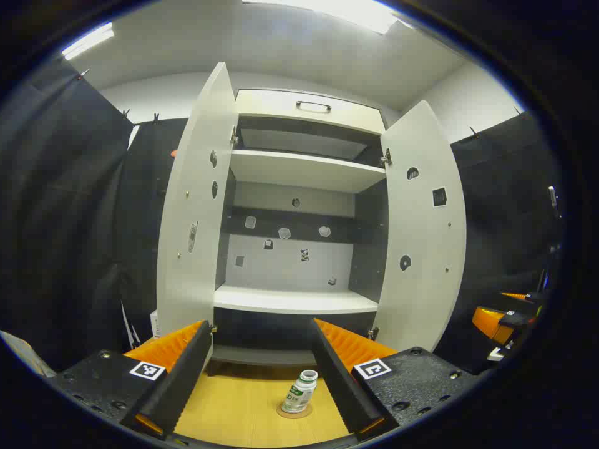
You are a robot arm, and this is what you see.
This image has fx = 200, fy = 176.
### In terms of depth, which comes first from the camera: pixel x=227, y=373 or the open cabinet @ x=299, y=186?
Pixel x=227, y=373

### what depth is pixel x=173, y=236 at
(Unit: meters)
0.217 meters

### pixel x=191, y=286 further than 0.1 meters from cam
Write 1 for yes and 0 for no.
1

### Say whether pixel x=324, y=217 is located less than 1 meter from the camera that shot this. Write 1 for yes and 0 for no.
1

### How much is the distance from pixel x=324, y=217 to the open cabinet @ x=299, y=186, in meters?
0.174 meters

